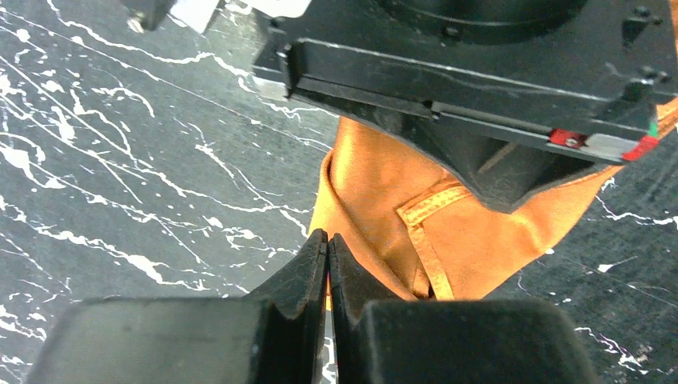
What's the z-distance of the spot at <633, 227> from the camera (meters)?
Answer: 0.169 meters
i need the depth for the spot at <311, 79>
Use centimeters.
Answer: 10.1 centimeters
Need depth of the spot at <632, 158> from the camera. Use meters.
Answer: 0.081 meters
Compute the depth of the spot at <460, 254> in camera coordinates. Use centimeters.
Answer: 17.9 centimeters
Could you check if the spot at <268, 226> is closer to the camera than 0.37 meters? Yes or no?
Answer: yes
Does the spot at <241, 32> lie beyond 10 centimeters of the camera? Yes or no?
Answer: yes
